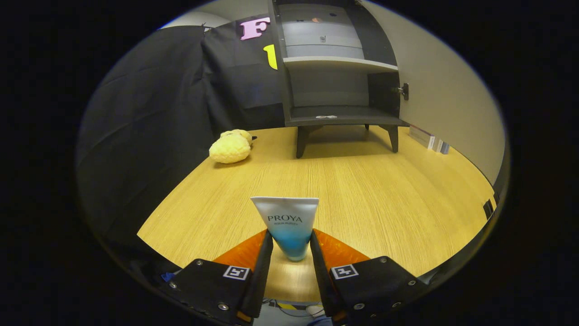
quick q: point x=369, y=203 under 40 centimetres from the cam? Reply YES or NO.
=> YES
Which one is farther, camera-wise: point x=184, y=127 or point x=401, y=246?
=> point x=184, y=127
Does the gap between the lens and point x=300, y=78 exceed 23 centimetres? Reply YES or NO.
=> YES
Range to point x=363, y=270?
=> around 5.9 centimetres
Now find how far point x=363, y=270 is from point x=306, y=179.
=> around 25.6 centimetres
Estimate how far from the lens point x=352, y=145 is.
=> around 42.9 centimetres
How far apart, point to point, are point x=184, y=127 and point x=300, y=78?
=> around 68.7 centimetres
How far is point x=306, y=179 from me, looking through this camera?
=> around 31.1 centimetres
